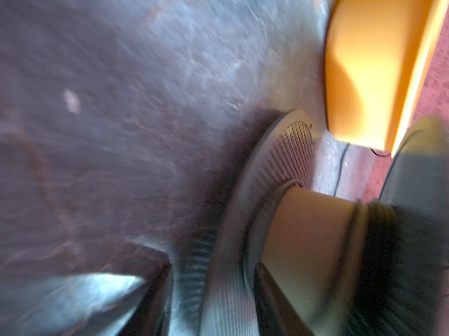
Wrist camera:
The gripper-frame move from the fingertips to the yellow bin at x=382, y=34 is 4.9 in to the right, 4.2 in up and 3.9 in forward.
